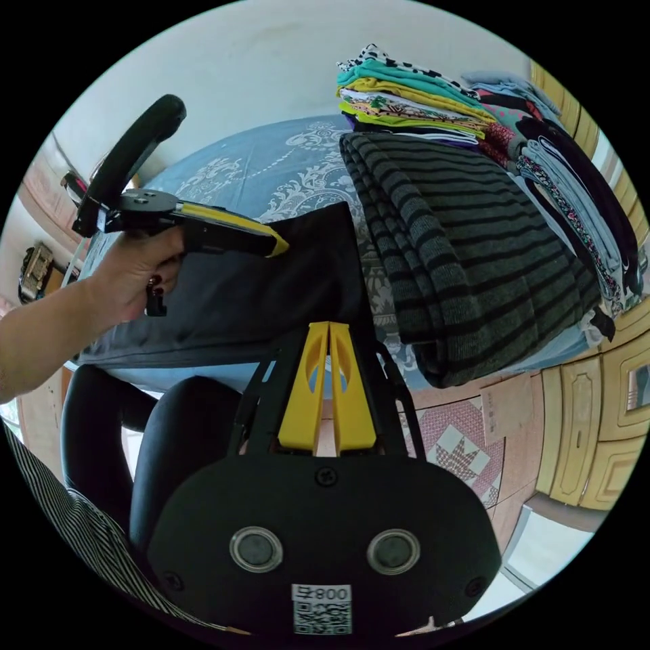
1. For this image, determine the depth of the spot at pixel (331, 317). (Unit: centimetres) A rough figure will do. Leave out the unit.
28
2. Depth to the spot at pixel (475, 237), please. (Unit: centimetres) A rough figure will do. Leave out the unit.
22
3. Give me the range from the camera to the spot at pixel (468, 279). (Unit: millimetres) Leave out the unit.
198
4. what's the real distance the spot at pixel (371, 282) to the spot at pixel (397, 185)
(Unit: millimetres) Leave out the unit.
161
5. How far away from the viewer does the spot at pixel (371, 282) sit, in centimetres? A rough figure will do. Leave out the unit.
31
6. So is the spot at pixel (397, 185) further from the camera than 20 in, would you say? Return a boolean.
false
